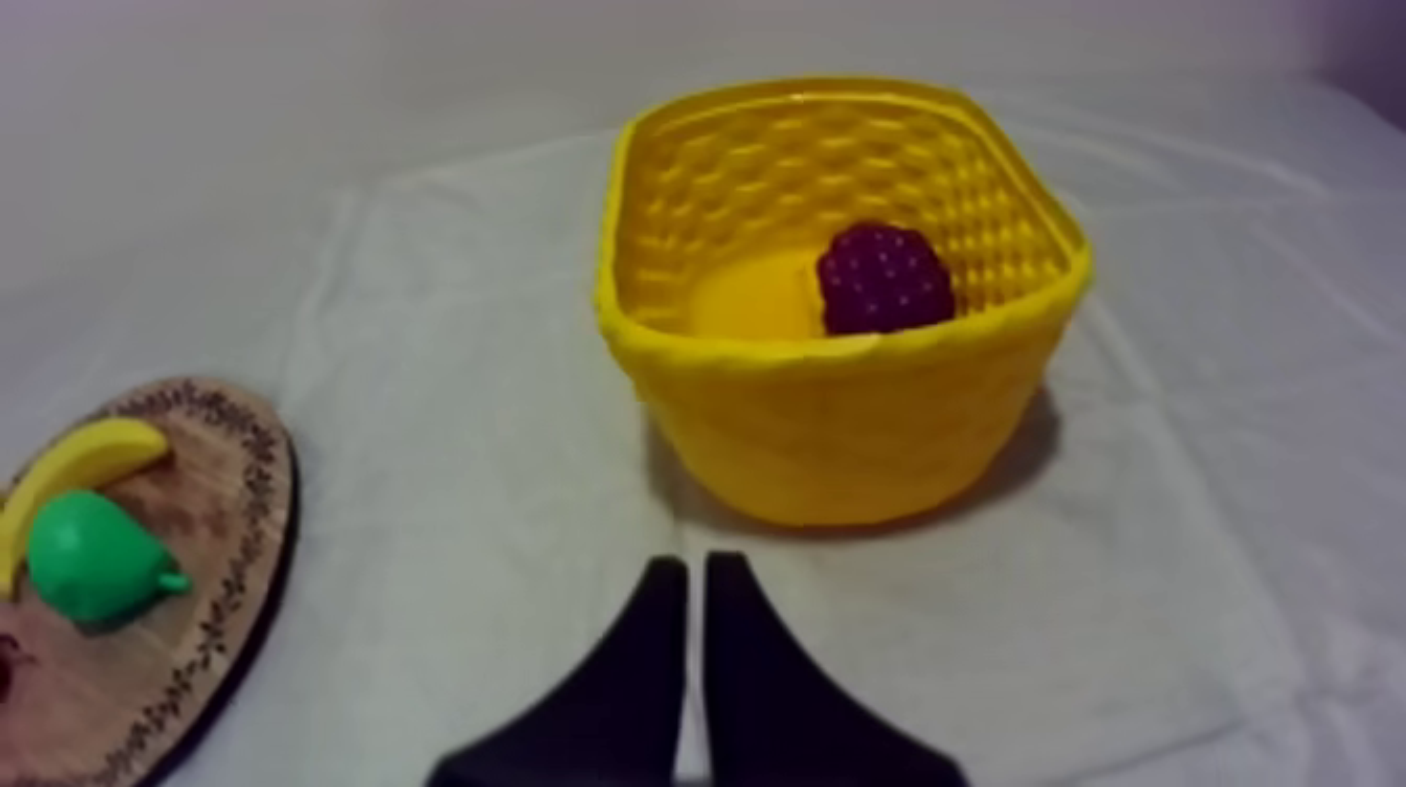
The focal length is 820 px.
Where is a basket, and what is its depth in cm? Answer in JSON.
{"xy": [837, 430], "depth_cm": 26.2}
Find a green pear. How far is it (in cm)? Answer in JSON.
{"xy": [105, 570], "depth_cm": 30.5}
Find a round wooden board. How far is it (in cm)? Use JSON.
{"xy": [120, 691], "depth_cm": 28.3}
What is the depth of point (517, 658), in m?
0.297
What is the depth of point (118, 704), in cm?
27.8
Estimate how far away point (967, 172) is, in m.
0.374
